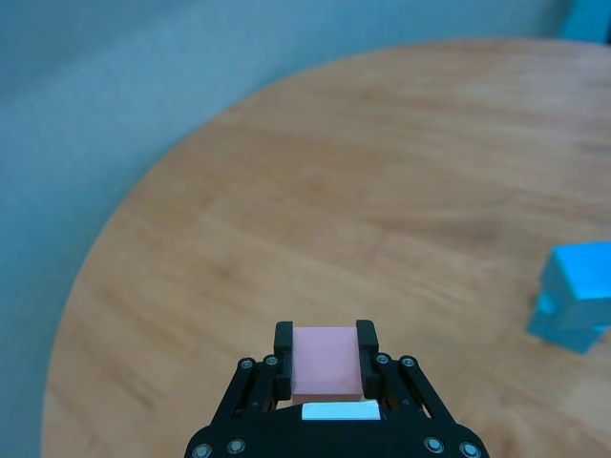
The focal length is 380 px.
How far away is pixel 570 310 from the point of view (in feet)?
0.578

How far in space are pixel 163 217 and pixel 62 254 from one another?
0.155 metres

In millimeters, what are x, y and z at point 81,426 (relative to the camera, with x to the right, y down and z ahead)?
(-143, 126, 242)

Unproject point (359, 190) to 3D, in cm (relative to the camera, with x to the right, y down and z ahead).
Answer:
(5.0, -3.7, 32.4)

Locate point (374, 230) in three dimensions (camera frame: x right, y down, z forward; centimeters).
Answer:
(5.7, -0.2, 29.3)

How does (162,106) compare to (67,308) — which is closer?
(67,308)

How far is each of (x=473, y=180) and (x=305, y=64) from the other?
31.9 centimetres

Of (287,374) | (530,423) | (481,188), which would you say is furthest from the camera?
(481,188)

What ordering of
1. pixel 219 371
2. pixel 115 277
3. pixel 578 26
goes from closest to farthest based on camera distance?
1. pixel 219 371
2. pixel 115 277
3. pixel 578 26

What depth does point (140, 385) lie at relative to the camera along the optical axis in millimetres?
251

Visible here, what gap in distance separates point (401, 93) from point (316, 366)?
336 millimetres

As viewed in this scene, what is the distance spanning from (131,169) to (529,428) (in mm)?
427

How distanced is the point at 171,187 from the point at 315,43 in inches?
11.46

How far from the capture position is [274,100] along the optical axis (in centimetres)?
45.1

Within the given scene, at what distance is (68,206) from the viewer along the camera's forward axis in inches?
15.73

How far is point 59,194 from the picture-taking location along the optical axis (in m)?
0.387

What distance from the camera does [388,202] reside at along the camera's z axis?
308 mm

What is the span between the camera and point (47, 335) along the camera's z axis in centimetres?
45.5

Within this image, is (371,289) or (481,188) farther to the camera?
(481,188)

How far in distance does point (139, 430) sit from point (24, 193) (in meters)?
0.273

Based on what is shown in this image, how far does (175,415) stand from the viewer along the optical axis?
0.233 metres

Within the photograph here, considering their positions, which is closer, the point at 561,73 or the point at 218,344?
the point at 218,344

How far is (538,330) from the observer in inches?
8.30
